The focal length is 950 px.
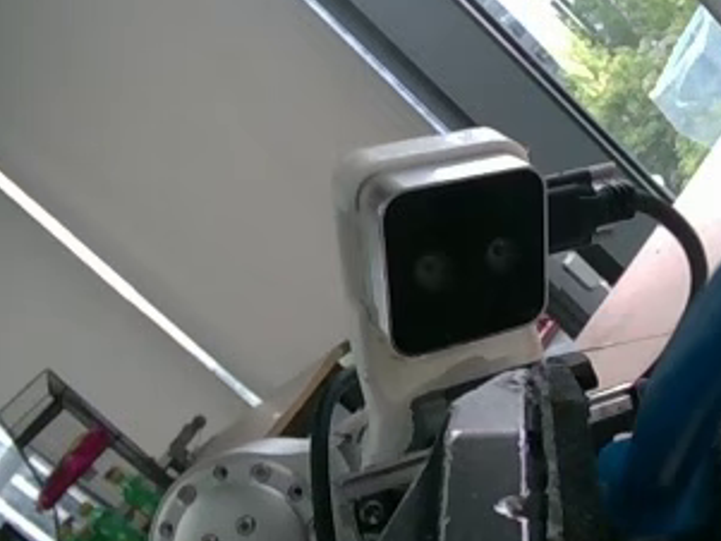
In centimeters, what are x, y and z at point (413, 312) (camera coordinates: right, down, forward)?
(1.2, 0.9, 20.6)

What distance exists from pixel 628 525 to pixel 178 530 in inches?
8.90

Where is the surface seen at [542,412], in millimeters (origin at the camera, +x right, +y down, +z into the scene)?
(16, 12, 79)

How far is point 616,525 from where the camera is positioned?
75 mm

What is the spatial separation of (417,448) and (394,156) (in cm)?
6.9

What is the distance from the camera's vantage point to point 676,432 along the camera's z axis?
0.225 ft

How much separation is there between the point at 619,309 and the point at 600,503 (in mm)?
594

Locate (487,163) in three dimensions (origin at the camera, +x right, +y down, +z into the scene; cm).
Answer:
(2.8, -2.3, 20.4)

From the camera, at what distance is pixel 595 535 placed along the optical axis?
0.066 meters

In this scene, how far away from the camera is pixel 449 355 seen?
0.218 m

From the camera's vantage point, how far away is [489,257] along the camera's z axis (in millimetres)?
207

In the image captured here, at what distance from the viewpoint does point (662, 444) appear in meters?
0.070

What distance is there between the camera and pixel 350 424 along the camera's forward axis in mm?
250

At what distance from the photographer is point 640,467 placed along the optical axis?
0.072 m

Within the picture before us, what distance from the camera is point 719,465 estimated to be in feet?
0.230
